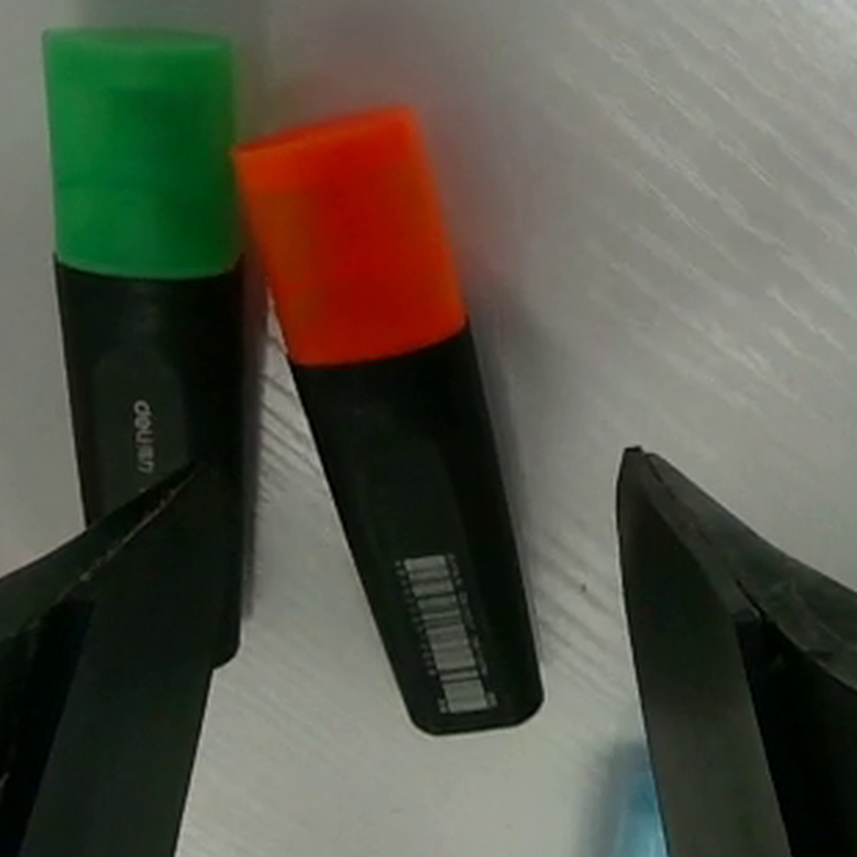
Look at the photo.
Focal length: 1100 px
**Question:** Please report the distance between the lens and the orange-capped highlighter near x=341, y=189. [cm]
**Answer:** 15.3 centimeters

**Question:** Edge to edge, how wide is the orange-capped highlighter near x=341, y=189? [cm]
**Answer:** 2.6 centimeters

